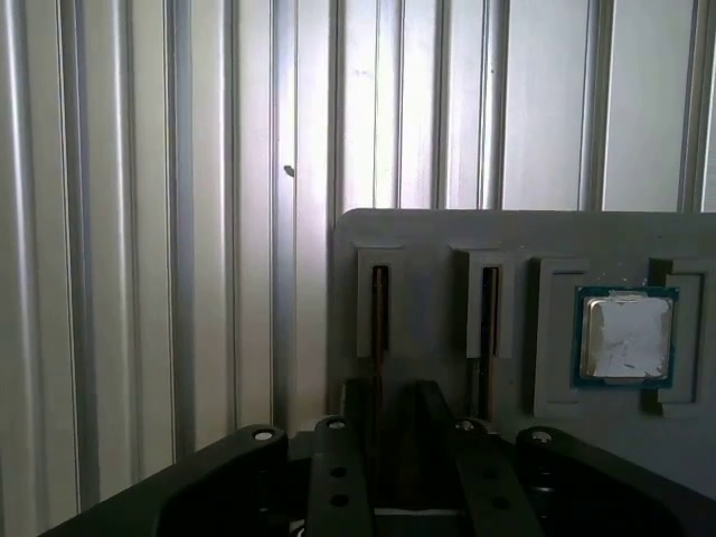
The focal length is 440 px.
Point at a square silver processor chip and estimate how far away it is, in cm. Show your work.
Location: (624, 324)
Endpoints: (623, 382), (629, 292)
Size in pixels = sqrt((629 - 623)^2 + (382 - 292)^2) = 90 px
Actual size: about 3.3 cm
Depth = focal length * actual size / size in pixels = 440 * 3.3 / 90 = 16.1 cm
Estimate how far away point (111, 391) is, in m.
0.177
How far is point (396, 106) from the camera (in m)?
0.168
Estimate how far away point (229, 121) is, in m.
0.168
